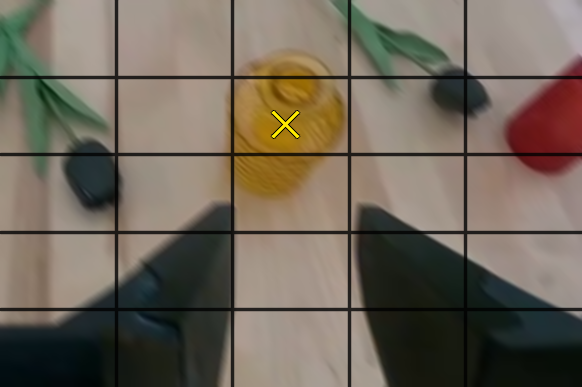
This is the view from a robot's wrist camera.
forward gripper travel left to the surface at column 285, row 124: 17.0 cm
